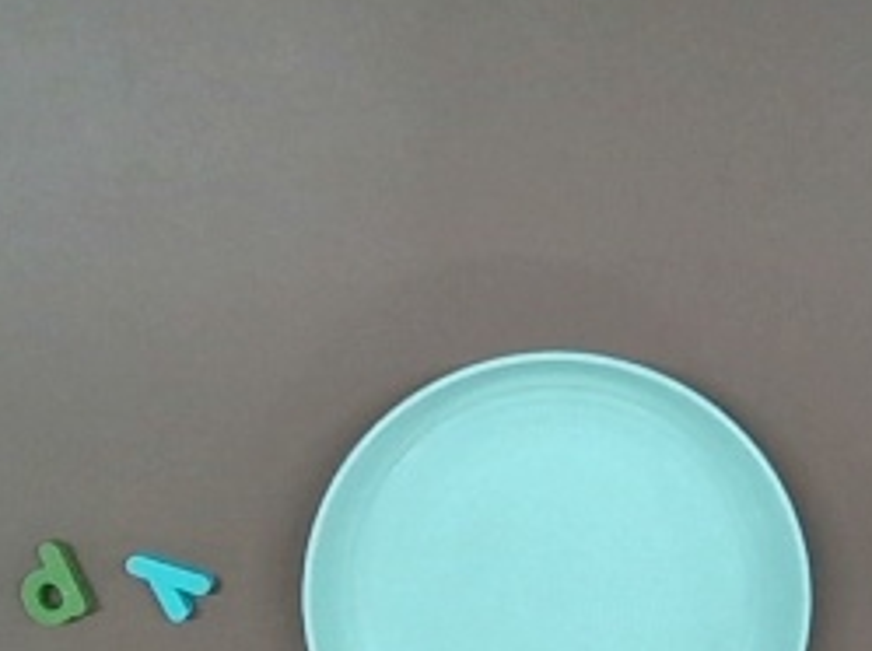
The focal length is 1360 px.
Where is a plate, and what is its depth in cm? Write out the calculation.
Pixel: (558, 568)
Endpoints: (306, 598), (810, 598)
Size in the image = 810 − 306 = 504 px
Actual size ≈ 19.8 cm
Depth = focal length × actual size / size in the image = 1360 × 19.8 / 504 = 53.4 cm
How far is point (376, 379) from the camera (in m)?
0.54
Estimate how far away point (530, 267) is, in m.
0.53
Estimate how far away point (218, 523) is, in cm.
55.3
